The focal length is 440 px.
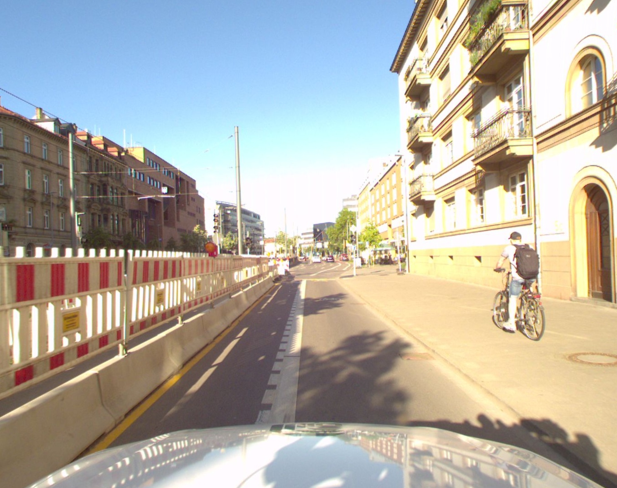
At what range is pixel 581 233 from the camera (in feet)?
38.1

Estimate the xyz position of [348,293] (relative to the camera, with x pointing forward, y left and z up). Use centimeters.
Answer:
(1812, -161, -201)

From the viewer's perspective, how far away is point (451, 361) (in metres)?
6.11

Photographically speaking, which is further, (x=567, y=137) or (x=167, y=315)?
(x=567, y=137)

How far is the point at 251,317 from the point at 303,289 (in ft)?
29.6

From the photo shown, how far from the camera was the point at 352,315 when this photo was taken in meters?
11.6

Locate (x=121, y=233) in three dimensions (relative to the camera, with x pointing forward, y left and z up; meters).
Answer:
(63.65, 27.22, 1.46)

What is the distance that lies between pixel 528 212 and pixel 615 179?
4452 mm

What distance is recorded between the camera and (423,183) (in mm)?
26846

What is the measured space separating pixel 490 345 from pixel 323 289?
13.4 metres

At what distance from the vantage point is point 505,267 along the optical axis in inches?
304

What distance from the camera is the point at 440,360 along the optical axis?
21.2 ft

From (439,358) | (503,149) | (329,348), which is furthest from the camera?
(503,149)

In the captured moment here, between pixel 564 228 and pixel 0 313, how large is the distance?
12.9 metres

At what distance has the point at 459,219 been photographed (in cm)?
2067

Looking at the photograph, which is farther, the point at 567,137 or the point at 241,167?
the point at 241,167

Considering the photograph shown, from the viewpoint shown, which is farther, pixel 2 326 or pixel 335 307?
pixel 335 307

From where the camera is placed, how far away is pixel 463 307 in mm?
11436

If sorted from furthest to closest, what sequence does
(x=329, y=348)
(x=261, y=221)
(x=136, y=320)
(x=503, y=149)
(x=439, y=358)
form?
(x=261, y=221) > (x=503, y=149) > (x=329, y=348) > (x=439, y=358) > (x=136, y=320)

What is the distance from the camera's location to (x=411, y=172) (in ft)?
101

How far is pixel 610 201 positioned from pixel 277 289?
531 inches

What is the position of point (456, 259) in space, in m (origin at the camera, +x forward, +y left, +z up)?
(21.25, -7.04, -0.76)

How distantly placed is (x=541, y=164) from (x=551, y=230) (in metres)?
1.99
